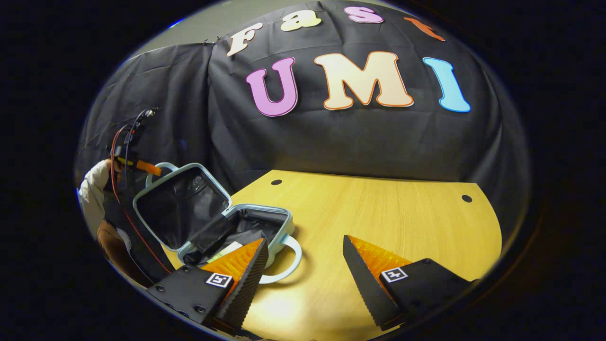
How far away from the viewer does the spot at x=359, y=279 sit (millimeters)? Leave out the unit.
88
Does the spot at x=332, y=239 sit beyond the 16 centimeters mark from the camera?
Yes.
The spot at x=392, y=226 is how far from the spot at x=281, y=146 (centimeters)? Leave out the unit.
58.4
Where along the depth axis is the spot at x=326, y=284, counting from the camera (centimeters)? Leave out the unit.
23.6
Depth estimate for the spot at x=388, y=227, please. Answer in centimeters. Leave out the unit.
35.5
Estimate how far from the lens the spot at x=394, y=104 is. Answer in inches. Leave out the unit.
17.0
